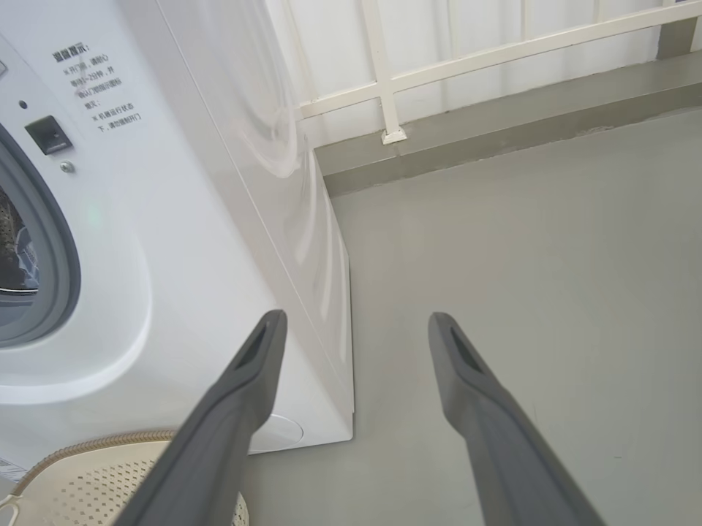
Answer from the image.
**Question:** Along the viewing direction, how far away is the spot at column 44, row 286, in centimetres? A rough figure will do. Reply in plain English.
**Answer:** I'd say 30 cm.

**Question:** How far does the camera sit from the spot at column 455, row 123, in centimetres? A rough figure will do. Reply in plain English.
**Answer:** Its depth is about 100 cm.

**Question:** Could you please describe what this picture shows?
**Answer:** A gripper's two grey fingers reach over a smooth grey floor beside a white front-loading washing machine, with a cream perforated basket at the lower left and a white railing along a raised ledge at the back.

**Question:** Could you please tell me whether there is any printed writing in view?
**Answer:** Yes, there is.

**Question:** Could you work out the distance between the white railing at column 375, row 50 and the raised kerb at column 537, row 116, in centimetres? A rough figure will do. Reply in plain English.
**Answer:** Best guess: 44 cm.

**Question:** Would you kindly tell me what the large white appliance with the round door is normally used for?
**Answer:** It is normally used for washing clothes.

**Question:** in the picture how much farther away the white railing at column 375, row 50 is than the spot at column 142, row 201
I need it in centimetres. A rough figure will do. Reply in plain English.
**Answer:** About 64 cm further away.

